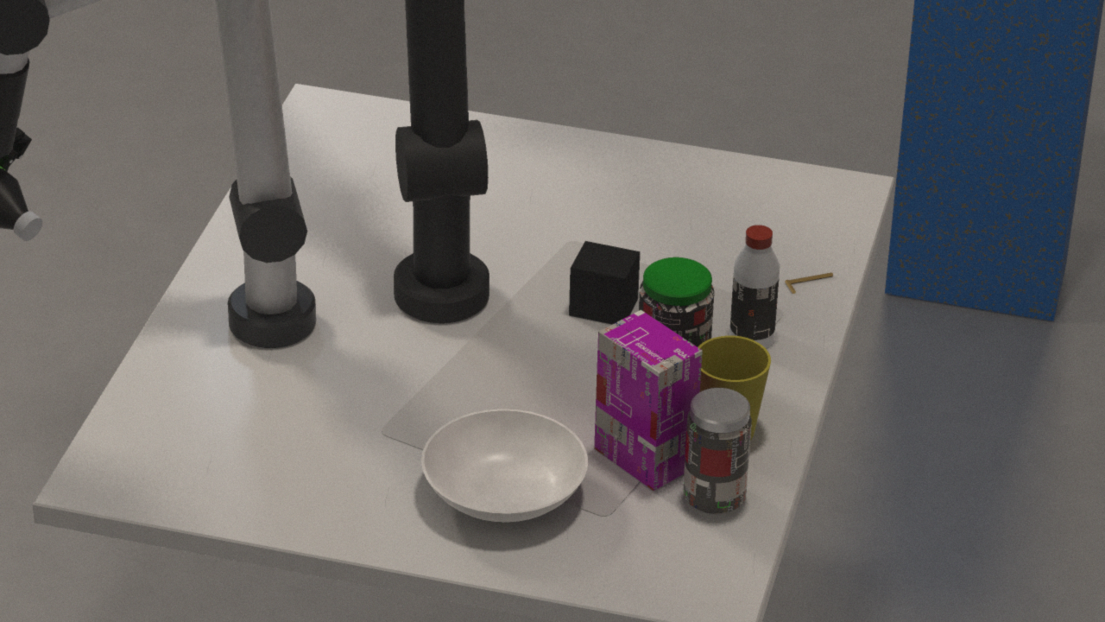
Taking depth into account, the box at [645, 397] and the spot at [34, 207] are 206 centimetres apart.
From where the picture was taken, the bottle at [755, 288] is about 346 centimetres away.
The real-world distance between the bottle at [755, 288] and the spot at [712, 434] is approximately 30 centimetres.
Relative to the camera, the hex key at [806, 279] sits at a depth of 362 centimetres.
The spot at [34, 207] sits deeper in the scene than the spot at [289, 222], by 165 centimetres.
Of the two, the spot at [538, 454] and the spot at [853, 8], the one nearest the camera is the spot at [538, 454].
